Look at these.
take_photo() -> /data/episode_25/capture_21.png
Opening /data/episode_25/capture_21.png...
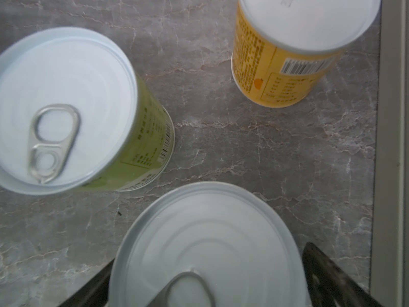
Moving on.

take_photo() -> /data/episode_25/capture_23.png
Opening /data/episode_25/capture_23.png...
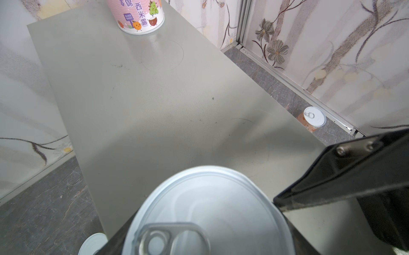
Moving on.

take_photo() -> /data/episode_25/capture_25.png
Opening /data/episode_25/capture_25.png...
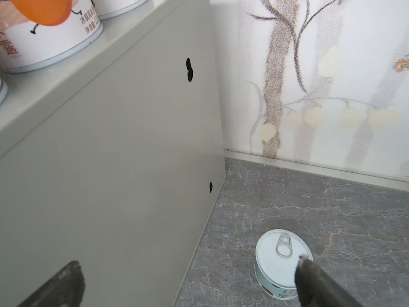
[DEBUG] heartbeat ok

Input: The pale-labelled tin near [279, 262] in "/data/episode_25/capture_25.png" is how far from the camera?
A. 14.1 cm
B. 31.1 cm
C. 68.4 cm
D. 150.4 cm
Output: B
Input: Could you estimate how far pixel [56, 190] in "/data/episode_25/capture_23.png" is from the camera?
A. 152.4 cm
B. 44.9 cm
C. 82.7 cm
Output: B
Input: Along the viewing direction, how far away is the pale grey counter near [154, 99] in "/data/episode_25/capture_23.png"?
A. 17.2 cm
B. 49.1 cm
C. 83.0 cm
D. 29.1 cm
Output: A
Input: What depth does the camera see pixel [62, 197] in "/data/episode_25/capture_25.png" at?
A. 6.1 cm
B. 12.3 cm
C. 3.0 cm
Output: B
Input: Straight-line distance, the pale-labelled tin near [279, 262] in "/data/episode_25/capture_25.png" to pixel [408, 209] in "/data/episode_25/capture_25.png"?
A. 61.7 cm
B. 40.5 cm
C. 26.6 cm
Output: C
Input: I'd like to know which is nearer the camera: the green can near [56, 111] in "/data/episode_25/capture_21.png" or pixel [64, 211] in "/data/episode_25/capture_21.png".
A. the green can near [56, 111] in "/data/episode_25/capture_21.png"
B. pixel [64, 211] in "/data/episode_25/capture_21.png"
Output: A
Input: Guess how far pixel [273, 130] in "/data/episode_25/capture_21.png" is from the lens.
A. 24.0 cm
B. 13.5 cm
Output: B
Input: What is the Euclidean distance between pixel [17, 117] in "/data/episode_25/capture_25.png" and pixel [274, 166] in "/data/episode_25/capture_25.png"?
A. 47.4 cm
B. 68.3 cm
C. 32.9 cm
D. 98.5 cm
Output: A
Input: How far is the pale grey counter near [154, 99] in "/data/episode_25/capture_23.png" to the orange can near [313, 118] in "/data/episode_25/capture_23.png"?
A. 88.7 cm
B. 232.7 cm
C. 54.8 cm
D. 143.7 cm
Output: C
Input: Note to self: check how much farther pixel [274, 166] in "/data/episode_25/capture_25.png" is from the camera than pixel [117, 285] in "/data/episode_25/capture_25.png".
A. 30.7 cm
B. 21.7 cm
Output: A
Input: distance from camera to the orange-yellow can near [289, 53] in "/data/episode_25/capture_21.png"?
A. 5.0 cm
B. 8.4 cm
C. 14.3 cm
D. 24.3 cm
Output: B
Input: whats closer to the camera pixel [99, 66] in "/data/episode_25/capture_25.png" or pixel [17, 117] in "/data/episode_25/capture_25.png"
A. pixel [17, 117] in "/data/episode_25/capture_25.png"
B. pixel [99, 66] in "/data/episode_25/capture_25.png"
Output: A
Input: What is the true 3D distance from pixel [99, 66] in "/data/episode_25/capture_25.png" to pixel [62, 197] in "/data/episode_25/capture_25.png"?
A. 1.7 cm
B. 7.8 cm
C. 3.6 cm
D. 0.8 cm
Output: B
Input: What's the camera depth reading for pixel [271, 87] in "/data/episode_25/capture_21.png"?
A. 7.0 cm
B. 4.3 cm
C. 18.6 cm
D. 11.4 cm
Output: D
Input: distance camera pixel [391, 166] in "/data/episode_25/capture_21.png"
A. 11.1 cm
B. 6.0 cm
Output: A
